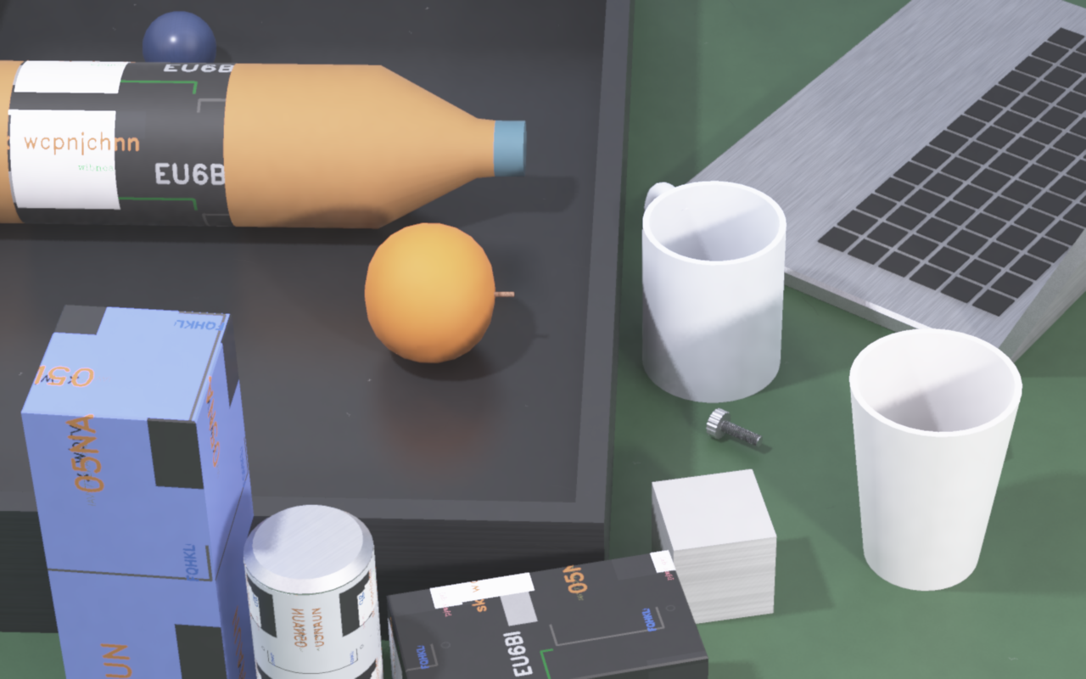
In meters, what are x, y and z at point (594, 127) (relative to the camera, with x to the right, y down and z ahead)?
(0.029, -0.121, 1.626)

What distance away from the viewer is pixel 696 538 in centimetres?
128.5

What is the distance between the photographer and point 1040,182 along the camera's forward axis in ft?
5.115

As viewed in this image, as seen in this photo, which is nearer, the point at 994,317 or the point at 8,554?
the point at 8,554

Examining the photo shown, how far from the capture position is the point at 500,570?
1275mm

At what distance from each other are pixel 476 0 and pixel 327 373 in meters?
0.368

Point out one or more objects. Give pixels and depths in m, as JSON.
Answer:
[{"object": "ball", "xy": [179, 40], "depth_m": 1.640}, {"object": "box", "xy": [143, 493], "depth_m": 1.145}]

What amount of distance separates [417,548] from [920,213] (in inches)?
16.04

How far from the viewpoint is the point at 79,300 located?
4.945ft

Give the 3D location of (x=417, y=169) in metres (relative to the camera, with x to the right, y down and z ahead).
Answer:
(-0.066, -0.090, 1.507)

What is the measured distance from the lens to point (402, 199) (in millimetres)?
1515

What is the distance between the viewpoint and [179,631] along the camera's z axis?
1.191m

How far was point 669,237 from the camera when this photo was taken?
144.6 cm

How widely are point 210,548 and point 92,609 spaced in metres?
0.067

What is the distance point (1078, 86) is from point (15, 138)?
1.971 ft

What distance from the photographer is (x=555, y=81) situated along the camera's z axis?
1.665m

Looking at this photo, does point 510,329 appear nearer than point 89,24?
Yes

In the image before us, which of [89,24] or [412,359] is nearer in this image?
[412,359]
